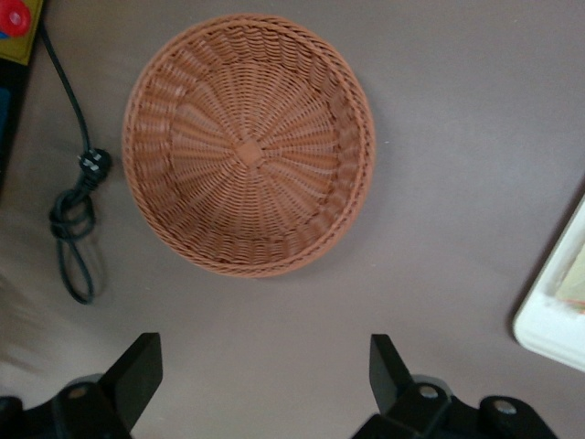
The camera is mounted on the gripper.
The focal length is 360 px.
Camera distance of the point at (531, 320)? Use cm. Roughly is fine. Around 44 cm.
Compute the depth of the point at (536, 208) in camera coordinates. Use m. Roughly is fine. Maybe 0.43 m.
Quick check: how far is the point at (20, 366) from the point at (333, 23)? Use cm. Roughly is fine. I get 68 cm.
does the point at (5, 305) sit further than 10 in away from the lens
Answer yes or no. yes
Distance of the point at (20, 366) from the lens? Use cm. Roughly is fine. It's 56 cm away.
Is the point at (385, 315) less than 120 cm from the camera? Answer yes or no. yes
